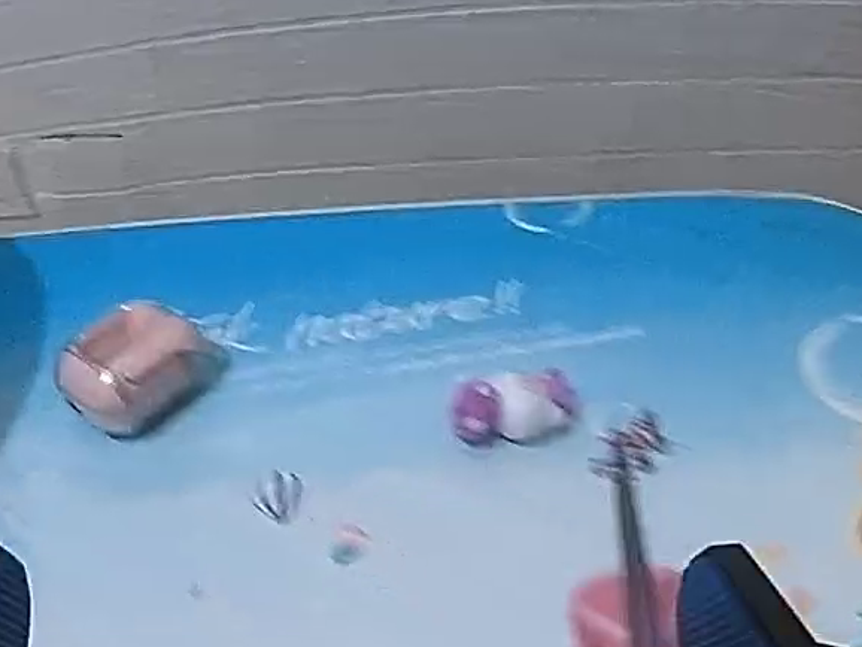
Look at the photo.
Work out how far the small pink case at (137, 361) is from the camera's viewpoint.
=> Measured from the camera, the small pink case at (137, 361) is 28.7 cm away.
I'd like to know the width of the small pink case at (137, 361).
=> The small pink case at (137, 361) is roughly 4.7 cm across.
